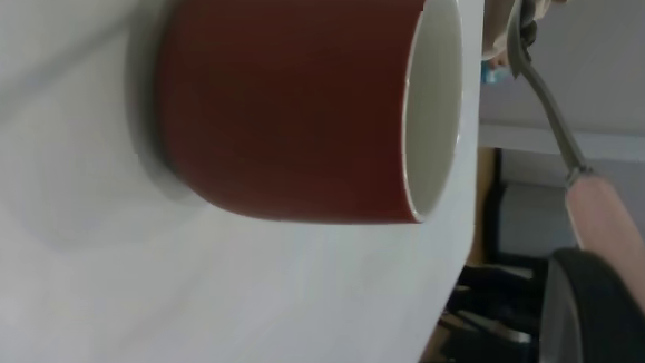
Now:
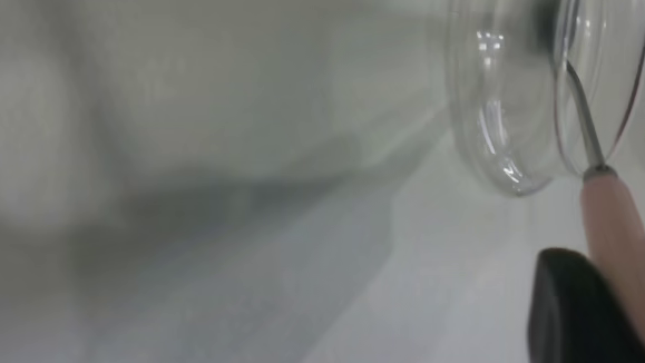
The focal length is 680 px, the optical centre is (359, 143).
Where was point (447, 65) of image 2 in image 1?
out of view
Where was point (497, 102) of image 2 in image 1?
out of view
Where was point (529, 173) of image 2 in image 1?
out of view
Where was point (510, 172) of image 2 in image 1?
out of view
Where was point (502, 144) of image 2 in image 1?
out of view
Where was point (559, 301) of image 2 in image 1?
on the gripper
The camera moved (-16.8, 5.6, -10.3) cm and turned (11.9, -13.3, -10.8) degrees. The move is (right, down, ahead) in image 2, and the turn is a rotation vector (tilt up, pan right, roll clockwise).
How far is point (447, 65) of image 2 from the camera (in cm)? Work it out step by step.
Same point in image 1: out of view, so can't triangulate
Depth by eye ≈ 17.4 cm
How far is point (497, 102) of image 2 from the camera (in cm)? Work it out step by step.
Same point in image 1: out of view, so can't triangulate
Depth by eye ≈ 20.2 cm
